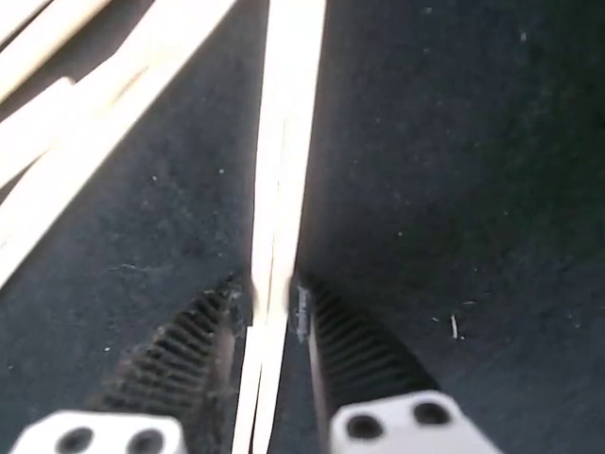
What is the distance between the point at x=103, y=436 and the point at x=456, y=187, measured point to point?
[1] 9.0 cm [2] 17.0 cm
Answer:
1
What is the distance between the point at x=391, y=431 and the point at x=232, y=78, measured point to point?
[1] 7.5 cm [2] 3.9 cm
Answer:
1
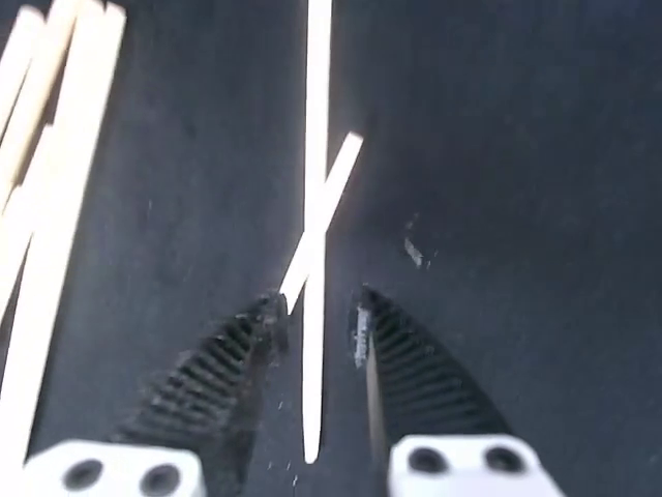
What is the distance between the point at x=207, y=226 and the point at x=543, y=33, measured point to point?
[1] 19.9 cm [2] 10.6 cm
Answer:
2
What is the distance between the point at x=50, y=315 and the point at x=512, y=478, measured point to point?
[1] 13.9 cm [2] 8.2 cm
Answer:
1
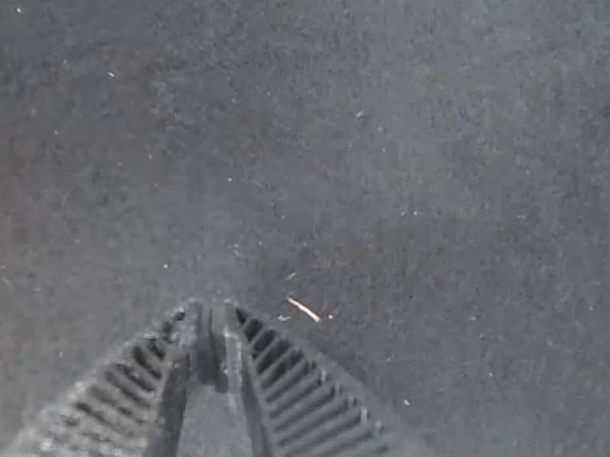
What is the distance between the point at x=535, y=93 and the point at x=529, y=286, measured point to point?
[1] 3.1 cm [2] 2.0 cm [3] 4.8 cm
Answer:
3
What is the distance between the point at x=501, y=317 and the point at x=258, y=195, measured point to point?
[1] 25.9 cm [2] 13.1 cm [3] 51.1 cm [4] 6.6 cm
Answer:
4
